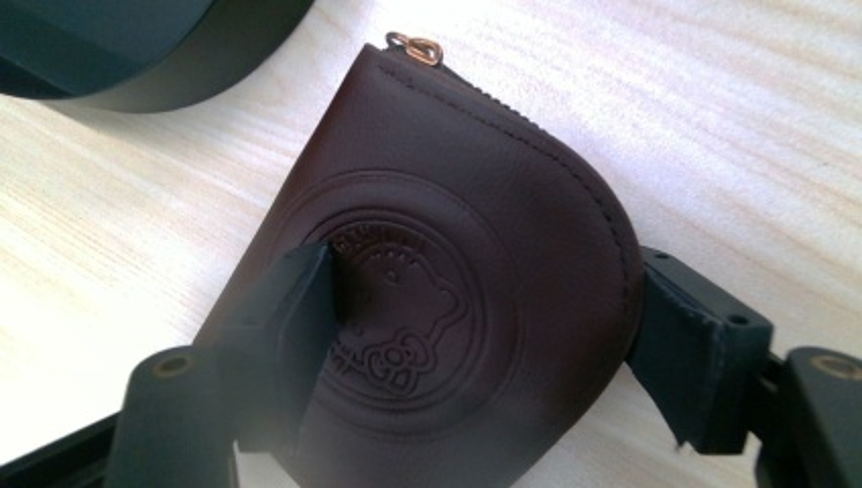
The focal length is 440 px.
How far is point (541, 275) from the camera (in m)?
0.090
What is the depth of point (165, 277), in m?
0.147
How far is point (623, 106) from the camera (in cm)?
10.8
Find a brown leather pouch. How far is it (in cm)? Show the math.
Pixel: (468, 218)
Opposite edges: (271, 211), (595, 397)
Size in pixels = √((595 - 271)² + (397 - 211)²) = 374 px
True size ≈ 8.2 cm
Distance = focal length · true size / size in pixels = 440 · 8.2 / 374 = 9.6 cm
